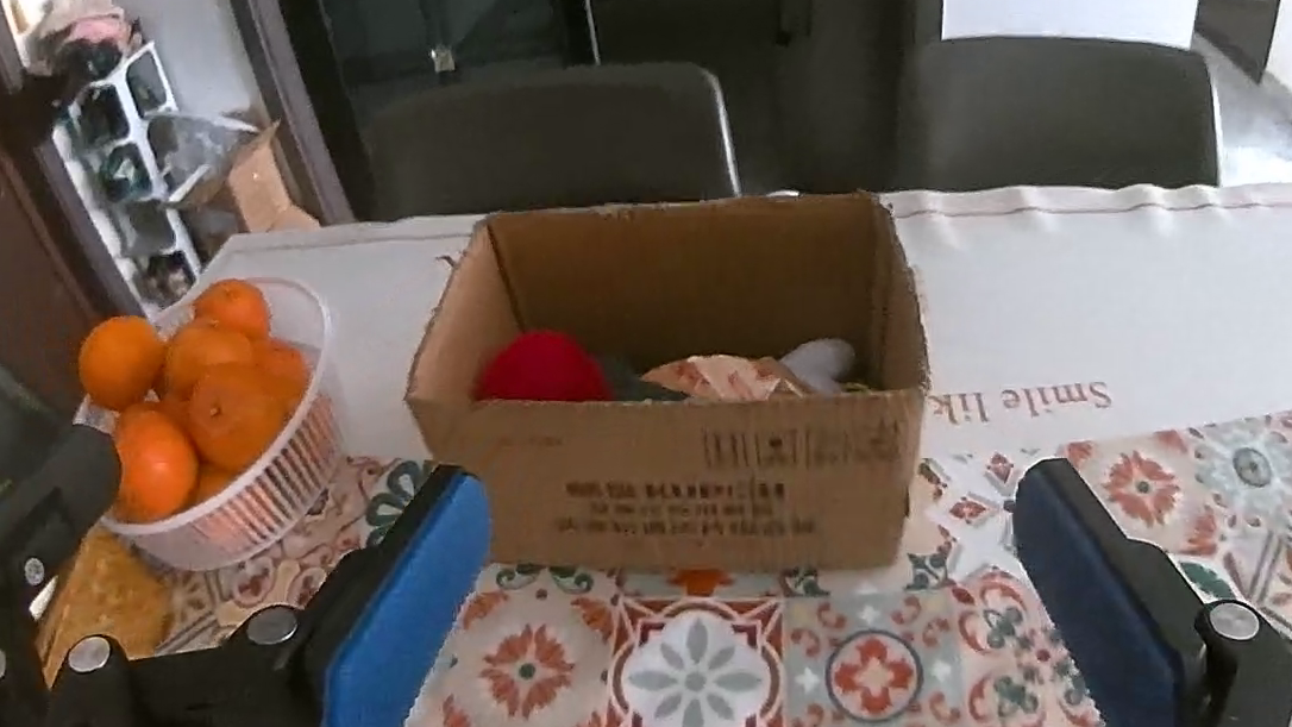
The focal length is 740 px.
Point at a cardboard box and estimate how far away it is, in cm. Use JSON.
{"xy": [694, 482], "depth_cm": 32.6}
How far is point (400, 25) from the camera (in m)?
1.510
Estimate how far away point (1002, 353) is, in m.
0.508
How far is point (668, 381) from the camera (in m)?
0.361
